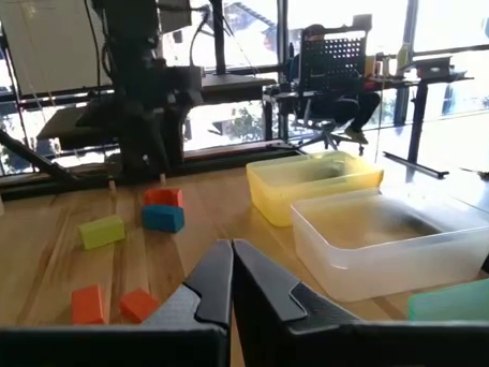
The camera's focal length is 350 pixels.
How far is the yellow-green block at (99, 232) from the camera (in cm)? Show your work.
Actual size ≈ 6.2 cm
Edges: (82, 238), (124, 225)
Size in pixels = √((124 - 82)² + (238 - 225)²) = 44 px
Depth = focal length · actual size / size in pixels = 350 · 6.2 / 44 = 49.3 cm
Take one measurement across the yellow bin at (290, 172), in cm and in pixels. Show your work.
Actual size ≈ 19.7 cm
Edges: (251, 197), (381, 177)
Size in pixels = √((381 - 251)² + (197 - 177)²) = 132 px
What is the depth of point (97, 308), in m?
0.356
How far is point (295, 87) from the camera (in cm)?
259.3
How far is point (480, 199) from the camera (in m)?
2.402
